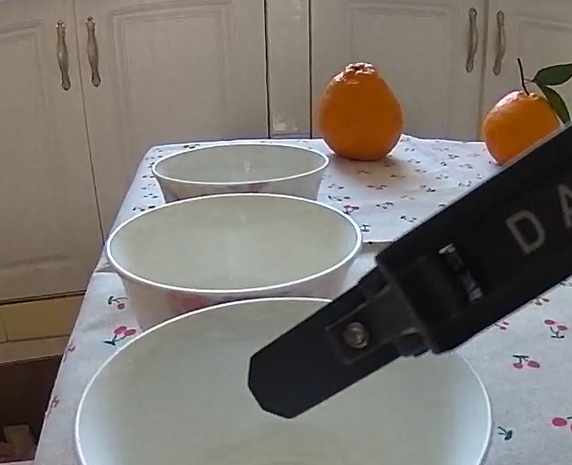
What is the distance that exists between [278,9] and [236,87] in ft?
0.594

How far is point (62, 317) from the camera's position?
1292mm

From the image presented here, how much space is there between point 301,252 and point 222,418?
12.5cm

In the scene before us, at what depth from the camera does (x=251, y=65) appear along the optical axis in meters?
1.155

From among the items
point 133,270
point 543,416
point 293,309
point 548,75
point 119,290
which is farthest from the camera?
point 548,75

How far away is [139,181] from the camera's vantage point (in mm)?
521

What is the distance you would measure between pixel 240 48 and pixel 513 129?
71.7 cm

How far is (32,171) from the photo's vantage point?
116.5 cm

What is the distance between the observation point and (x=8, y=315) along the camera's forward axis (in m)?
1.271

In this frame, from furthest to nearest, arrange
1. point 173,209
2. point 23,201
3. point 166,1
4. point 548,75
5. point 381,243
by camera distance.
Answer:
point 23,201, point 166,1, point 548,75, point 381,243, point 173,209

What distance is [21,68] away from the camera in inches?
42.60

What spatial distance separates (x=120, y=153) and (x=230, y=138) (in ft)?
0.746

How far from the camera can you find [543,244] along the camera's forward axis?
0.079 metres

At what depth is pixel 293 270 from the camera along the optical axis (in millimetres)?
289

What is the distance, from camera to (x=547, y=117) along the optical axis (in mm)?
538

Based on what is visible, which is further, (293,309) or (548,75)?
(548,75)

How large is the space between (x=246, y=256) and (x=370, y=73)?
31.0 centimetres

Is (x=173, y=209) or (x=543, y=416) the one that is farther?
(x=173, y=209)

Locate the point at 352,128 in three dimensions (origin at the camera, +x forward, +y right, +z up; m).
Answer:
(0.545, 0.061, 0.098)

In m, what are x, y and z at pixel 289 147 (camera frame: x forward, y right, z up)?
(0.406, 0.002, 0.059)

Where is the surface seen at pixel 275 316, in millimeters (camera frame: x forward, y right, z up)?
(185, -3, -26)

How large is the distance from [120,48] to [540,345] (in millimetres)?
1038

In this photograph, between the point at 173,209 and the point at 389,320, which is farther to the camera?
the point at 173,209
